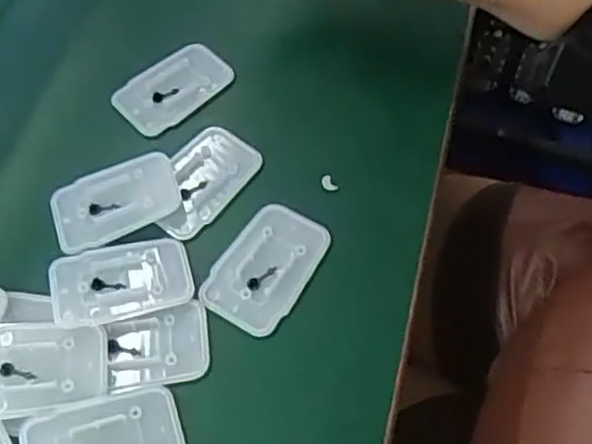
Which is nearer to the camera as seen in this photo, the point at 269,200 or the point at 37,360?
the point at 37,360

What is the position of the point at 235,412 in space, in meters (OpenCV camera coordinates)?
(-0.028, 0.090, 0.334)

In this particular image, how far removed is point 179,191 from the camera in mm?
382

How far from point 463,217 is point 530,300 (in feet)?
0.272

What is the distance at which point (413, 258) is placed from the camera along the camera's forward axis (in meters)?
0.377

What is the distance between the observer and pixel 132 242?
36.8cm

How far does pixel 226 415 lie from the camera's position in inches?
13.08

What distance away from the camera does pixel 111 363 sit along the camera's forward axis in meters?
0.334

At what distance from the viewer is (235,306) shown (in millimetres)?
355

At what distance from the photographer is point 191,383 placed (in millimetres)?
335

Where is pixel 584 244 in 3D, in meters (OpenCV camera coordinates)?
(0.190, 0.015, 0.478)

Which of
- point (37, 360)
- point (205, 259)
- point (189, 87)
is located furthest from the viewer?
point (189, 87)

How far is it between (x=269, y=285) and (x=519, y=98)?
1.430 ft

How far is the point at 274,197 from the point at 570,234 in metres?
0.217

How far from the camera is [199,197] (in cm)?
38.3

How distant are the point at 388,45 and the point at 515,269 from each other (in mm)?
174

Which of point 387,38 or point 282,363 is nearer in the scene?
point 282,363

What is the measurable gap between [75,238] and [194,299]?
0.074 m

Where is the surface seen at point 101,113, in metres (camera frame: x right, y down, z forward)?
(-0.115, -0.064, 0.414)

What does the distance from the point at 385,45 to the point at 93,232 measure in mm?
212

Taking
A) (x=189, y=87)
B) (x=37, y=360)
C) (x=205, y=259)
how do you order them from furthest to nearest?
1. (x=189, y=87)
2. (x=205, y=259)
3. (x=37, y=360)

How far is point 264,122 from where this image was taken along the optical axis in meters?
0.413
